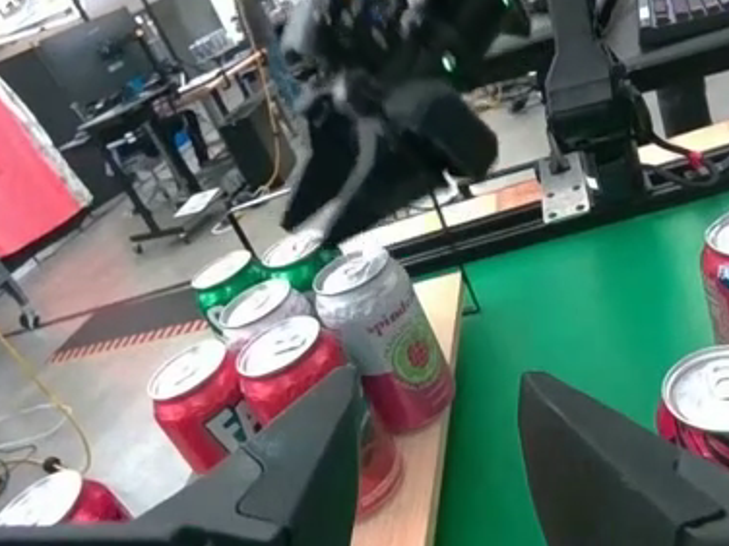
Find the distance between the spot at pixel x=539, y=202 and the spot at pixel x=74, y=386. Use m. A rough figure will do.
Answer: 2.9 meters
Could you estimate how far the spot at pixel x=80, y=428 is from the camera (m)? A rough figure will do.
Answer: 2.6 meters
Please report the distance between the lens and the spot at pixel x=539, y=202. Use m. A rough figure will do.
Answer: 0.7 meters
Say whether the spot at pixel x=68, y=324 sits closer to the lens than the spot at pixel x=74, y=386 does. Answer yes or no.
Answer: no
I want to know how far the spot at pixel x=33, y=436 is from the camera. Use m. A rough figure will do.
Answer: 2.8 meters
